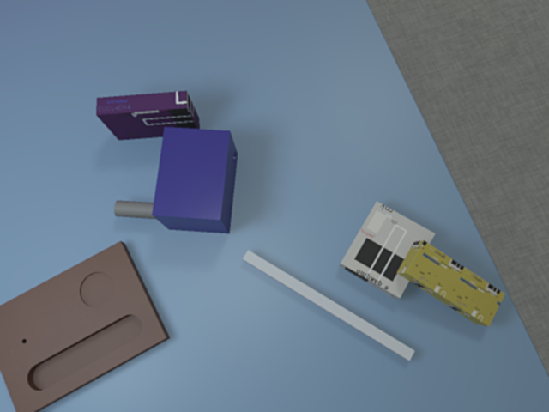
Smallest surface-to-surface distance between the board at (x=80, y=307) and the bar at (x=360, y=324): 0.122 m
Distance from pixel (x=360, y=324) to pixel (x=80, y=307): 0.336 m
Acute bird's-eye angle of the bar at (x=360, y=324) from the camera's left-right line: 32°
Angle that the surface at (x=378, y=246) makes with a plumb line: 90°
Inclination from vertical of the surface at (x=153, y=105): 89°
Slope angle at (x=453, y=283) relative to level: 15°
